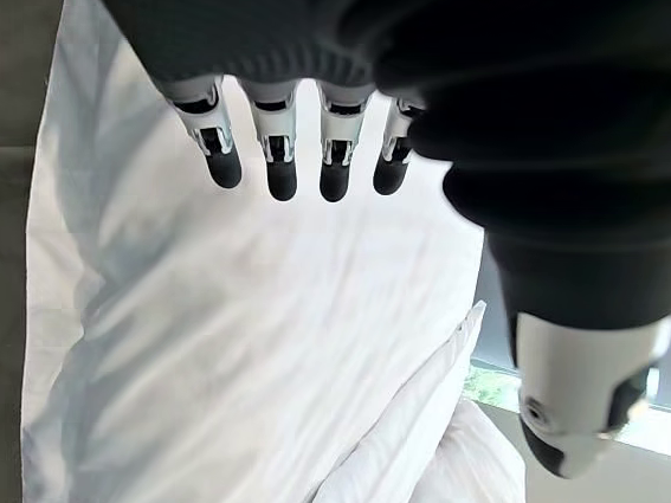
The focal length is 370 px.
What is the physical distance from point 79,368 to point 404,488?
0.599 metres

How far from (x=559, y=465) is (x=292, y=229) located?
262 millimetres

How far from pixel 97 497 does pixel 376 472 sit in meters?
0.406

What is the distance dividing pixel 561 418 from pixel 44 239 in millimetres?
280

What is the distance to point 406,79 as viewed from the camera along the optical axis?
63 millimetres

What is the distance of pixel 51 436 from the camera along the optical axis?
0.240 metres

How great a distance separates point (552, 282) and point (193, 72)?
8.4 cm

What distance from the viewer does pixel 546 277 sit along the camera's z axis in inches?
2.60

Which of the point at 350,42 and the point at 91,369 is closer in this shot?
the point at 350,42

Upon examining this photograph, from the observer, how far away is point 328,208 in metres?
0.367

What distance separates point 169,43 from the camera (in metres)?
0.075

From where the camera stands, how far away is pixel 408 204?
1.746 feet

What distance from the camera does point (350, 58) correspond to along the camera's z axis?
70 millimetres

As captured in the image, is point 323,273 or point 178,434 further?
point 323,273

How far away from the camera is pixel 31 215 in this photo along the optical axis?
230 mm

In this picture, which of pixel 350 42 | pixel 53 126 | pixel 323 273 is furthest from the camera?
pixel 323 273

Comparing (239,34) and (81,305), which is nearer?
(239,34)

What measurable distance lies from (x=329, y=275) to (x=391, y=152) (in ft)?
0.786

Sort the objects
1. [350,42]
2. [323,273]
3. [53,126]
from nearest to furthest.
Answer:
[350,42] < [53,126] < [323,273]

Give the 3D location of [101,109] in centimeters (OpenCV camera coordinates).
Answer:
(-14.4, -8.7, 23.4)

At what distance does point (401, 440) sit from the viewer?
632 mm

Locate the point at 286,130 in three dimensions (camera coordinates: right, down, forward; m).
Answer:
(-0.019, -0.046, 0.146)

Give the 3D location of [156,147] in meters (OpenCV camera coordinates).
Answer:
(-0.115, -0.067, 0.244)
